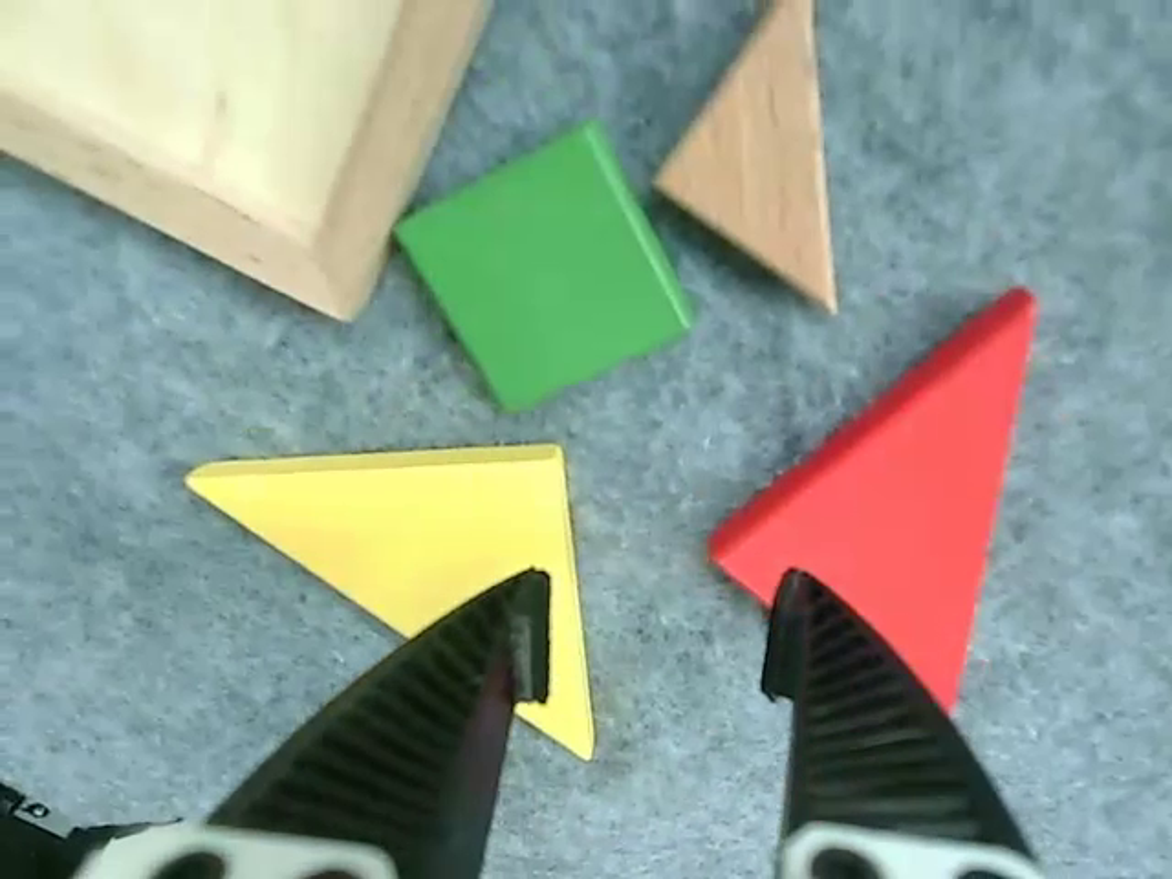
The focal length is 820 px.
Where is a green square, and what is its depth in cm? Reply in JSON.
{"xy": [544, 262], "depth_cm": 12.6}
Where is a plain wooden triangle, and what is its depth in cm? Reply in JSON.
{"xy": [770, 154], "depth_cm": 11.7}
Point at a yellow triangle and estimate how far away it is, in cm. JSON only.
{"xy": [431, 522], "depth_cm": 14.9}
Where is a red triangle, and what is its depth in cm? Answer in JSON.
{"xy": [898, 497], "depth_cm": 14.4}
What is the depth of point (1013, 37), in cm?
11.6
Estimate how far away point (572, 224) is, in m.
0.12
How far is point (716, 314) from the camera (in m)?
0.14
